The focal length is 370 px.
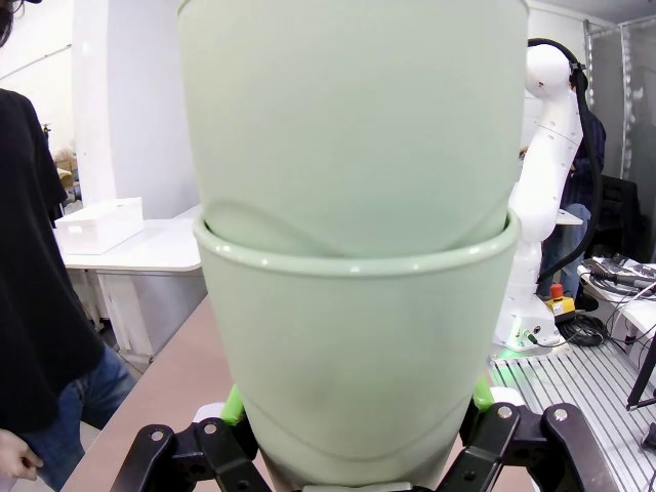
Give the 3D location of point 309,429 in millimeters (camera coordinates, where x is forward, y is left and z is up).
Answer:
(82, 5, -42)

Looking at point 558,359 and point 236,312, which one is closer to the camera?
point 236,312

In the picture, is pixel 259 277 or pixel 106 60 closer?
pixel 259 277

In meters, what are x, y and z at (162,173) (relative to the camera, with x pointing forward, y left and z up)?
(2.173, 1.074, 0.511)

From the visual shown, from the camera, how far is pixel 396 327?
67 mm

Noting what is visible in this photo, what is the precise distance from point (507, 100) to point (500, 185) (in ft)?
0.05

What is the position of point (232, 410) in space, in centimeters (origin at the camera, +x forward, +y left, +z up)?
(10.4, 3.0, -4.8)

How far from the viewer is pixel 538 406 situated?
2.117 ft

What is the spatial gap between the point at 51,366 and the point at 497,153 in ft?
2.49

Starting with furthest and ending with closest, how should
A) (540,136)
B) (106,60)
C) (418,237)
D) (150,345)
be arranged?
1. (150,345)
2. (106,60)
3. (540,136)
4. (418,237)

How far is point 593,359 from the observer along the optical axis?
760mm

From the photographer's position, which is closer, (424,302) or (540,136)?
(424,302)

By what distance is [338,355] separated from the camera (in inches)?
2.76

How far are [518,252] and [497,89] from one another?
2.768 feet

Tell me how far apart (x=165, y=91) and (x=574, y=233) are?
106.06 inches

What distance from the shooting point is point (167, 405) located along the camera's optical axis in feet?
1.71

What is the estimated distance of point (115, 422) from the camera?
1.540ft

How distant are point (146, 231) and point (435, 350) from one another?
1694mm

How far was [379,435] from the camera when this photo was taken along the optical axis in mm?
81

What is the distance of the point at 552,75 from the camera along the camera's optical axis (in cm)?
59.0

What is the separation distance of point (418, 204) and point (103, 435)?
592mm

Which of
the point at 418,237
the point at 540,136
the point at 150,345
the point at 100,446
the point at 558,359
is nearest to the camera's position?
the point at 418,237

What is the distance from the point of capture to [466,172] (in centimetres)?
6.1
